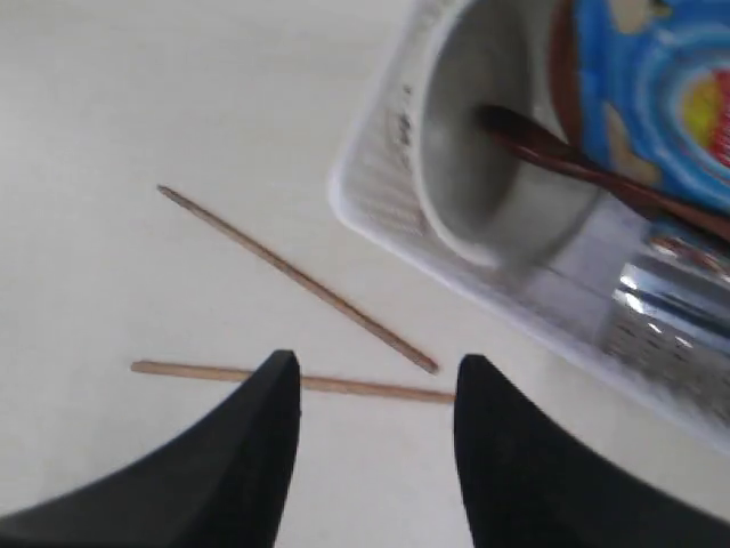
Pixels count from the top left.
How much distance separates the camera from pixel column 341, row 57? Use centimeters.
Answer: Roughly 34.6 centimeters.
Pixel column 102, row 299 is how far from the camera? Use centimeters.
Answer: Roughly 41.3 centimeters.
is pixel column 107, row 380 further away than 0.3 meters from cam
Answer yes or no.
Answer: Yes.
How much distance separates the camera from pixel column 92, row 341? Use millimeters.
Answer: Roughly 413 millimeters.
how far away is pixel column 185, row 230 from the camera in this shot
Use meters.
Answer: Roughly 0.386 meters.
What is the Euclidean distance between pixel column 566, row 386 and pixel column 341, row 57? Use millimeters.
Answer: Roughly 228 millimeters.
